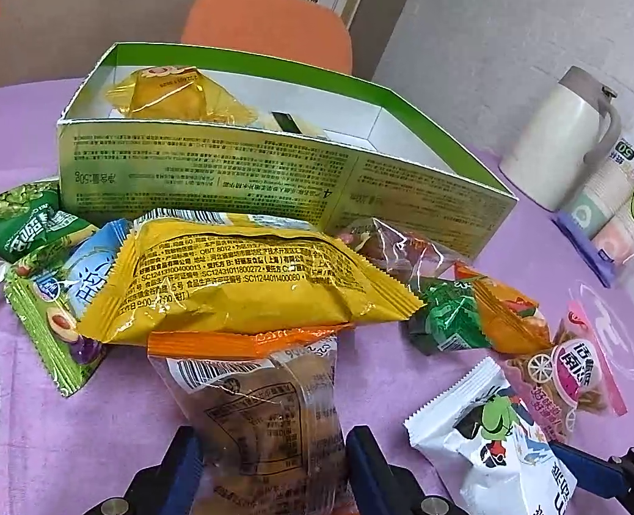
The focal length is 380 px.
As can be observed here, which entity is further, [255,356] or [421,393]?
[421,393]

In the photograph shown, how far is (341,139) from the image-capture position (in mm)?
387

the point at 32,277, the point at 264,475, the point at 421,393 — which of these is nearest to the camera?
the point at 264,475

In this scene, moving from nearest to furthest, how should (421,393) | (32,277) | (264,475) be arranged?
(264,475) → (32,277) → (421,393)

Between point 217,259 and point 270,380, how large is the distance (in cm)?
4.3

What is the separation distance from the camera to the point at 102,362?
0.404 feet

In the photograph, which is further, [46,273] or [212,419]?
[46,273]

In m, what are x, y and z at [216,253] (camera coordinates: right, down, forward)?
(-0.033, -0.002, 0.121)

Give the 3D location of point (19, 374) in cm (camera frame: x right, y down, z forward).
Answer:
(-11.2, 3.8, 10.4)

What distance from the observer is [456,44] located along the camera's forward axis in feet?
2.665

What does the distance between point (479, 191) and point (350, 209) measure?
90 mm

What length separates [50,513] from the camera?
74 mm

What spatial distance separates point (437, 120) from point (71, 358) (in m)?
0.966

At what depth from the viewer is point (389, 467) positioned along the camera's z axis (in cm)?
8.6

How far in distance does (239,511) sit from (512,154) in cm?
66.8

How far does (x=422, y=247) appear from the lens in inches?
7.68

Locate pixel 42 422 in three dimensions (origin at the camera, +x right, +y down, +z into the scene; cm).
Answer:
(-9.6, 5.3, 9.6)

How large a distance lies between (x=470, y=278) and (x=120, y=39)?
2.548 ft

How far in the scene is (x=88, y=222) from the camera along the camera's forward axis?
0.489ft

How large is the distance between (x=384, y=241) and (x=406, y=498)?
0.427ft

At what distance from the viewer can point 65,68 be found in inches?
22.61

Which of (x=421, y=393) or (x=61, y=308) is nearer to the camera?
(x=61, y=308)

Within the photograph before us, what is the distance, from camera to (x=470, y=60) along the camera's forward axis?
0.783 metres
